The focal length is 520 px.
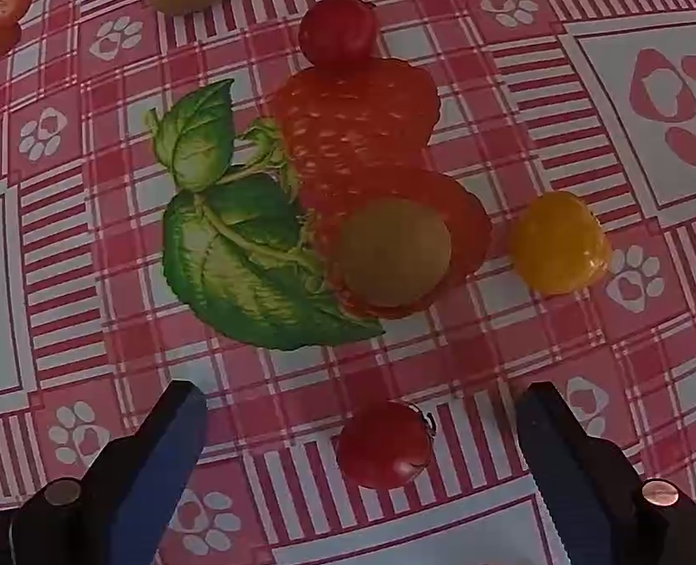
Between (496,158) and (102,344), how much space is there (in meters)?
0.12

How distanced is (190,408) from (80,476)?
46 millimetres

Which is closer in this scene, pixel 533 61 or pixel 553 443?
pixel 553 443

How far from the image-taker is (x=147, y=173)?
137 mm

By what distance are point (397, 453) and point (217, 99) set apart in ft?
0.35

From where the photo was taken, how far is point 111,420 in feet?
0.41

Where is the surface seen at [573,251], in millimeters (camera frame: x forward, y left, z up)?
(109, -51, 6)

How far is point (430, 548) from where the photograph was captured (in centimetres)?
11.5

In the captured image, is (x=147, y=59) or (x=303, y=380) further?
(x=147, y=59)

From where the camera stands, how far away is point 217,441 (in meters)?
0.12

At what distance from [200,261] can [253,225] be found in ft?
0.06

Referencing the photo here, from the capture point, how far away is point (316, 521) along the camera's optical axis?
11.8 cm

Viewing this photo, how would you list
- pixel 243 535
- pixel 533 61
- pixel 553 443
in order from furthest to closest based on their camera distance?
pixel 533 61
pixel 243 535
pixel 553 443

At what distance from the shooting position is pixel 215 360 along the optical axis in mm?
126

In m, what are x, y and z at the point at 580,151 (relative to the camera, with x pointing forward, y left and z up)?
(0.134, -0.067, 0.037)

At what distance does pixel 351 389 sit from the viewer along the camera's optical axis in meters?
0.12

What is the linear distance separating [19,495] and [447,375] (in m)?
0.13

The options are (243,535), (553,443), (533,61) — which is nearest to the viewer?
(553,443)

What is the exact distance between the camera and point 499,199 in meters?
0.13

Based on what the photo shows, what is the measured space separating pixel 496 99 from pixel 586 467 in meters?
0.10

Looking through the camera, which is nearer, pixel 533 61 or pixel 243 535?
pixel 243 535

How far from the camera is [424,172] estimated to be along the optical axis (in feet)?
0.44

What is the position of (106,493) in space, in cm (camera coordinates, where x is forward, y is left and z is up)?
(7.5, 4.0, -3.6)
